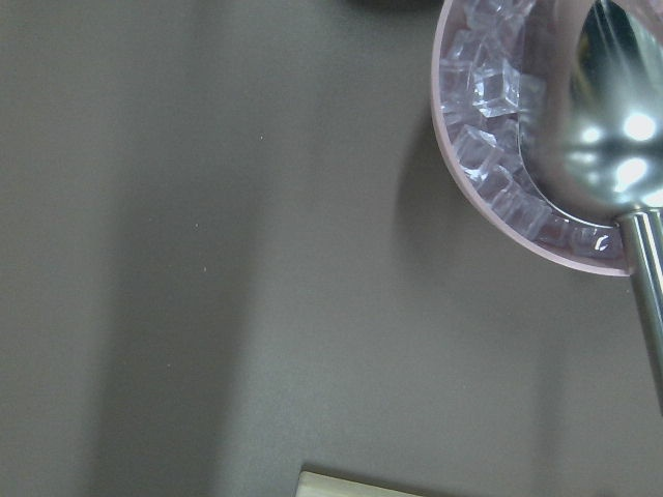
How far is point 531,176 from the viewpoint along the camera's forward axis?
26.1 cm

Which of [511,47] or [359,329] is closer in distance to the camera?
[511,47]

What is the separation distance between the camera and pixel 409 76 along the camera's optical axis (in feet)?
1.082

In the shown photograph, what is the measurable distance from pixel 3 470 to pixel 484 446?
1.119ft

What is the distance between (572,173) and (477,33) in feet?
0.317

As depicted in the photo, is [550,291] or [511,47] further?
[550,291]

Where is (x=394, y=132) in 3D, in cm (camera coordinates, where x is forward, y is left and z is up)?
(33.1, -4.2, 8.0)

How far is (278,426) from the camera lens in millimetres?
338

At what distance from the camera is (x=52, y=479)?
33.7 cm

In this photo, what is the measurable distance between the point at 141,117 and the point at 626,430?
1.331 feet

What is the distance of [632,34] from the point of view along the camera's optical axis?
24.7 centimetres

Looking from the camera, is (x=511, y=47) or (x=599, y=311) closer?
(x=511, y=47)

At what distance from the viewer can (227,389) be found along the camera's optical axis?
0.337 m

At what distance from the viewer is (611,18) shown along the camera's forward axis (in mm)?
253

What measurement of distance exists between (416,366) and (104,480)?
0.236 m

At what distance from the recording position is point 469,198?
9.74 inches

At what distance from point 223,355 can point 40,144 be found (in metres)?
0.192

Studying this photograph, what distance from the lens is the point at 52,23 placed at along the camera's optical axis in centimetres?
32.5

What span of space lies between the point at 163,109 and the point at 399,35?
0.556 ft

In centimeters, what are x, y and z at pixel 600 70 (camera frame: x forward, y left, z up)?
(24.5, -13.7, 9.0)

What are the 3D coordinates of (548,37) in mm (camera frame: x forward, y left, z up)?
(268, -121, 118)
